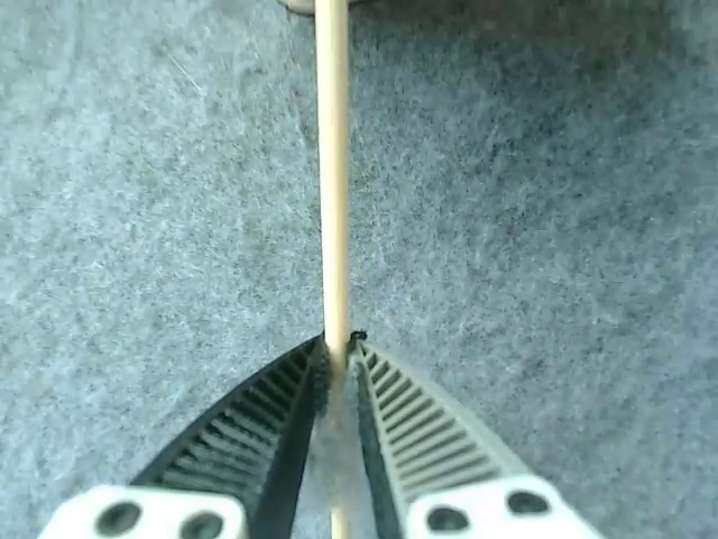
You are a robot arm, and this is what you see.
- What distance is pixel (513, 43) from the camera at?
- 0.160 metres
- What distance is pixel (89, 99) from the camera at?
- 0.195 metres
- What distance is pixel (385, 435) from the camera at?
- 0.096 metres
- What distance is pixel (481, 122) from the camera at?
- 0.163 metres
